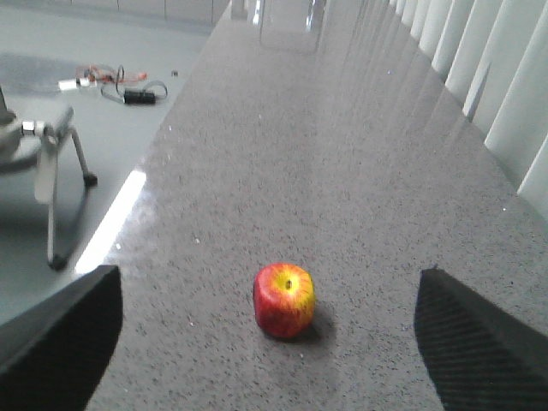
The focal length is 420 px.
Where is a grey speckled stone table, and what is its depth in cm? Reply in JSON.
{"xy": [300, 153], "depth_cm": 78.7}
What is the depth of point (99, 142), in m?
2.25
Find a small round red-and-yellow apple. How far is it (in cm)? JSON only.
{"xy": [284, 300], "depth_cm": 43.3}
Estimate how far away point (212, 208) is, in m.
0.63
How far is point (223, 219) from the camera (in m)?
0.61
